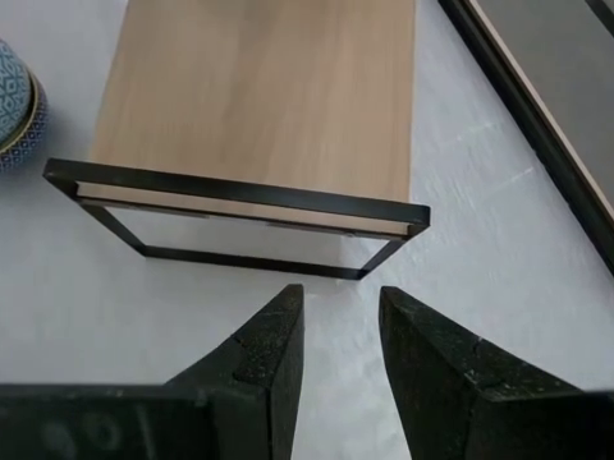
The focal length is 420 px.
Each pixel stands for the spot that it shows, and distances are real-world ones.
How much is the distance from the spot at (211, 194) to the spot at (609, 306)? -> About 42.3 cm
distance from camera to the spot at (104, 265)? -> About 38.3 cm
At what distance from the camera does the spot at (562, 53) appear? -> About 164.3 cm
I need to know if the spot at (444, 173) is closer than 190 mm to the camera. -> No
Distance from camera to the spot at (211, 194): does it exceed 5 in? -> Yes
